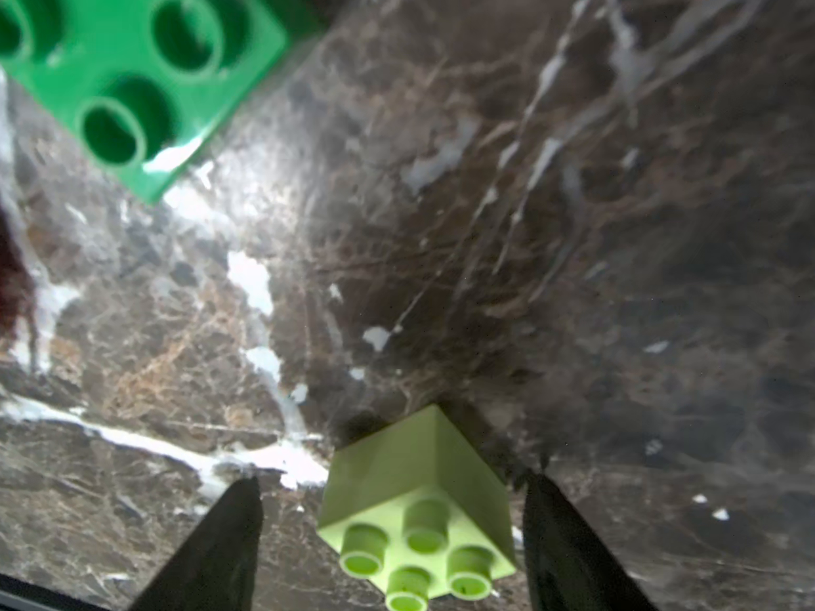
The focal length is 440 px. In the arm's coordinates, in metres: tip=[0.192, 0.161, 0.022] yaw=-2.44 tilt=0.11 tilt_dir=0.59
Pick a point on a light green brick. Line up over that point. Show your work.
Light green brick: at (415, 498)
Where the gripper would land: (386, 500)
Offset right in the picture ≈ 0.006 m
Offset up in the picture ≈ 0.007 m
Picture right, in the arm's axes = (cos(yaw), sin(yaw)) = (cos(-2.44), sin(-2.44)) = (-0.764, -0.645)
Picture up, in the arm's axes = (-sin(yaw), cos(yaw)) = (0.645, -0.764)
Move = offset right · picture right + offset up · picture up = 0.006 · (-0.764, -0.645) + 0.007 · (0.645, -0.764) = (0.000, -0.009) m
New position = tip + move = (0.192, 0.161) + (0.000, -0.009) = (0.192, 0.152) m
Length of the move = √(0.000² + (-0.009)²) = 0.009 m
Lined up before the move (within 0.02 m)? 0.009 < 0.02, so yes
